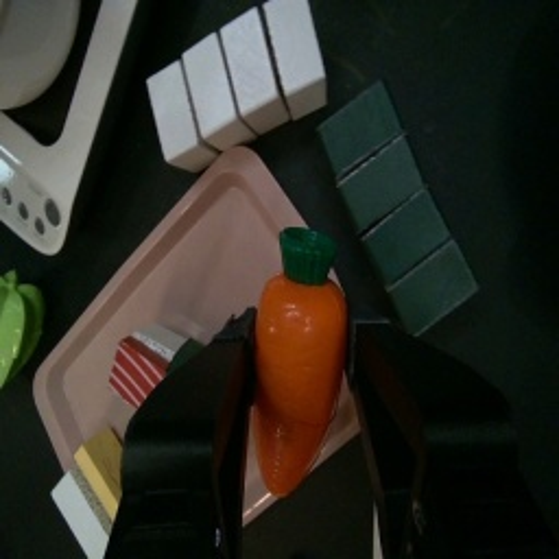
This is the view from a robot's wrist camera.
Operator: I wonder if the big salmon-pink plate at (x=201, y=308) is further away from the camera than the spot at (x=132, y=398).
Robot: Yep
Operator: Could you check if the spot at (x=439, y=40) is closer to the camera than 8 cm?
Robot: Nope
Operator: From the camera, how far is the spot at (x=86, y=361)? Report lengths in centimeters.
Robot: 25.7 cm
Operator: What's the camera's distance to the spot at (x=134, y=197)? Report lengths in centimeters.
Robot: 24.0 cm
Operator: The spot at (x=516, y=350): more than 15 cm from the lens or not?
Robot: Yep
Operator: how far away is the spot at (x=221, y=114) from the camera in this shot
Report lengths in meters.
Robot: 0.178 m
